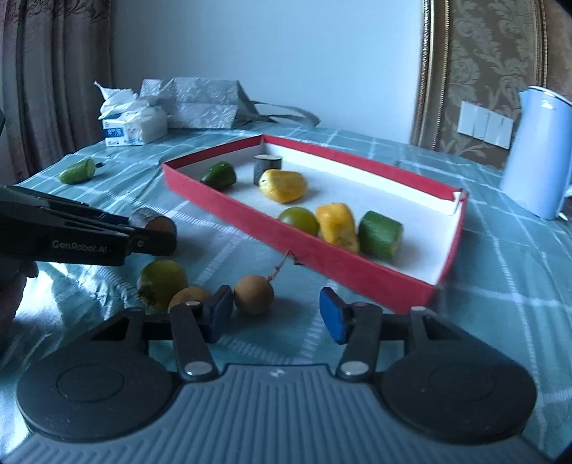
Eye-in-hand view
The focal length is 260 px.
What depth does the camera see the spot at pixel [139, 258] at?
Approx. 207 millimetres.

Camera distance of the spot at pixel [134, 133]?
Approx. 494 millimetres.

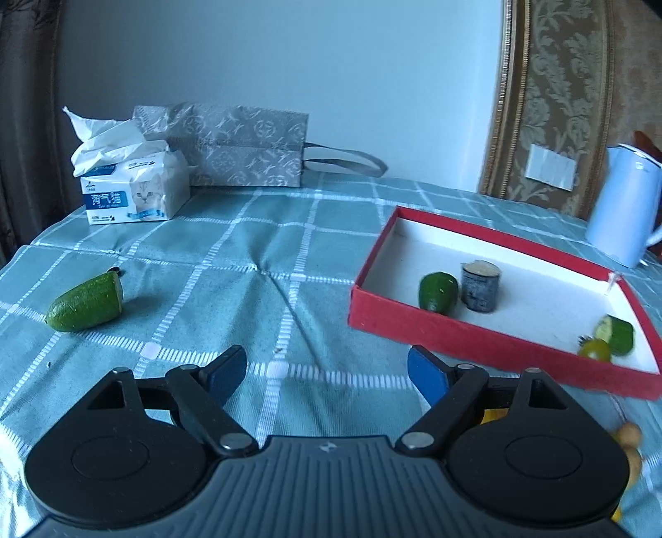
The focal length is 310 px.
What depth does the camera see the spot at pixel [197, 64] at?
Approx. 581 millimetres.

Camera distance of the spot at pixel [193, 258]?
Approx. 277 millimetres.

